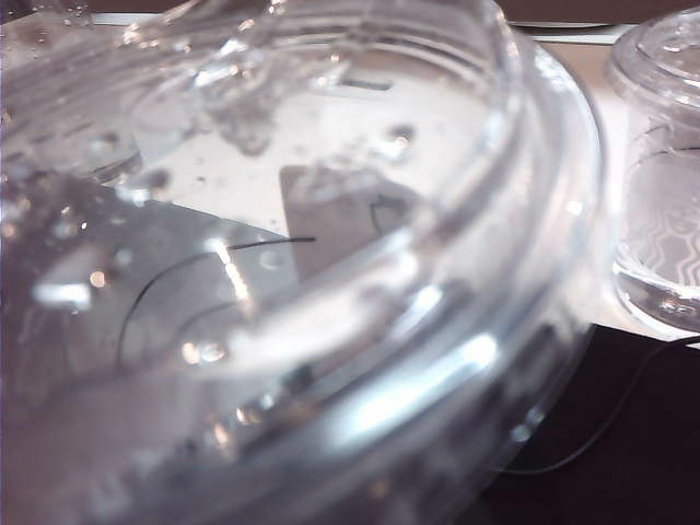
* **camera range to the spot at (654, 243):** 186 mm
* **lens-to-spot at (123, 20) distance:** 755 mm
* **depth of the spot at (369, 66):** 562 mm
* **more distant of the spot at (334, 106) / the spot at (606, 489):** The spot at (334, 106)
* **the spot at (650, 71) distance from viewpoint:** 157 mm
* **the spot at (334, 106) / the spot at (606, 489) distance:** 429 mm
